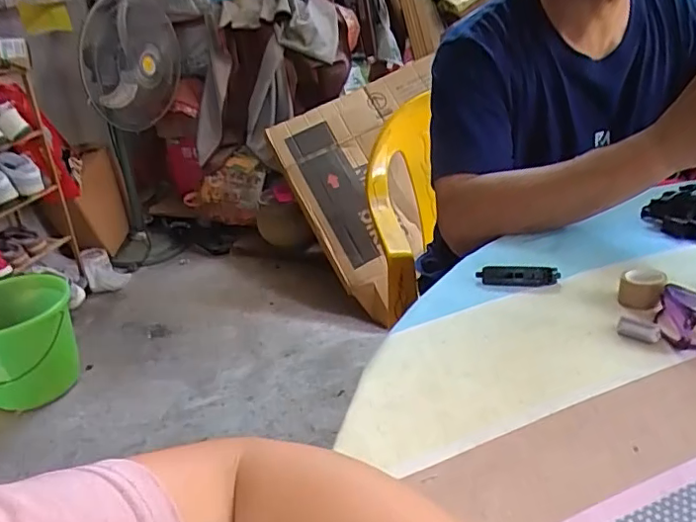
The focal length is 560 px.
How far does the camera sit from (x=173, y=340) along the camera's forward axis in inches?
80.30

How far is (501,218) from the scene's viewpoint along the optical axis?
64.2 centimetres

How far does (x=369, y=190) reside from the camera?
131.9cm

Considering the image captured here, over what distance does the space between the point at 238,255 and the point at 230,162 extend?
0.471 m

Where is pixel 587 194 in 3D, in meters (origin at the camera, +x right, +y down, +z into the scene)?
(0.253, -0.070, 0.586)

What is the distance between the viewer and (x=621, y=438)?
14.07 inches

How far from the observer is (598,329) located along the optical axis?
0.467 m

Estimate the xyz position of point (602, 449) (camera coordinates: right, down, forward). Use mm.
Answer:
(161, 119, 351)

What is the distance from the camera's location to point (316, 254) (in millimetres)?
2432

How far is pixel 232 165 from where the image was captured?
270.9 centimetres

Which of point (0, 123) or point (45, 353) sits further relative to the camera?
point (0, 123)

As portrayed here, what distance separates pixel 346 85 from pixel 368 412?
2.362 m

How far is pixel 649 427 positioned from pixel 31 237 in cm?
238.1

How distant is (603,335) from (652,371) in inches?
2.00

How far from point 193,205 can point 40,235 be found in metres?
0.765

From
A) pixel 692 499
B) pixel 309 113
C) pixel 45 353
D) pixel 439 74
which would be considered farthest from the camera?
pixel 309 113

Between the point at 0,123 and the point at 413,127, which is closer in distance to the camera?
the point at 413,127

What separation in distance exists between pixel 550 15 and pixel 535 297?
1.530 feet

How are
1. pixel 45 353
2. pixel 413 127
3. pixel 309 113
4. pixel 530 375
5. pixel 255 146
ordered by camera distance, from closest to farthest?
1. pixel 530 375
2. pixel 413 127
3. pixel 45 353
4. pixel 309 113
5. pixel 255 146

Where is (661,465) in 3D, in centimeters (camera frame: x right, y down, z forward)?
(19.0, 12.3, 33.6)

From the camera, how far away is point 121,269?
2.592 m

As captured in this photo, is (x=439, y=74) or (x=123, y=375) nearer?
(x=439, y=74)

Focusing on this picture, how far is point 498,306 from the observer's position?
502mm
